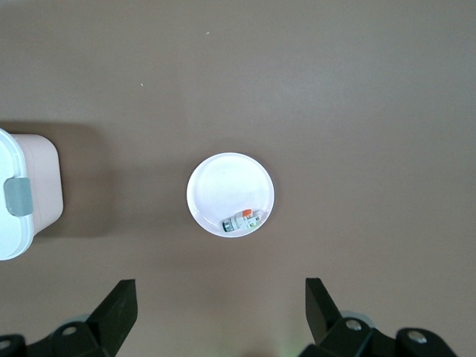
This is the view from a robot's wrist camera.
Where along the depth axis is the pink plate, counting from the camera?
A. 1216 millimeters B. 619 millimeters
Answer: B. 619 millimeters
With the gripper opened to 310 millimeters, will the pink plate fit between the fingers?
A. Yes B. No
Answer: A. Yes
